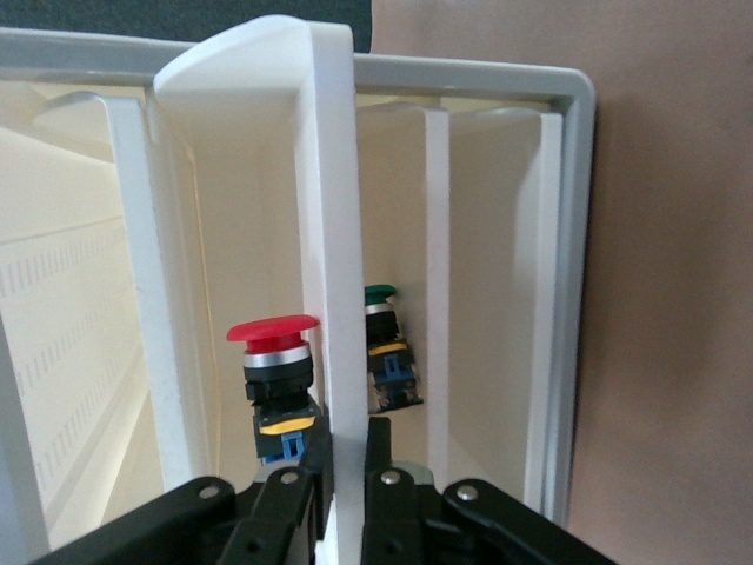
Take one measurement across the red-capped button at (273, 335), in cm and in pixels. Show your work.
Physical size ≈ 1.2 cm
Endpoints: (270, 318), (276, 351)
Size in pixels = sqrt((276 - 270)^2 + (351 - 318)^2) = 34 px
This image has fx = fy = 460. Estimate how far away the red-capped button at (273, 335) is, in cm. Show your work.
Depth = focal length * physical size / size in pixels = 460 * 1.2 / 34 = 16.2 cm
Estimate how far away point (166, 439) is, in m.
0.201
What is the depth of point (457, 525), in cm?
10.7
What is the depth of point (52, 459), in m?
0.245
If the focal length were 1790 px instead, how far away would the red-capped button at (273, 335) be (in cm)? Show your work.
Depth = focal length * physical size / size in pixels = 1790 * 1.2 / 34 = 63.2 cm
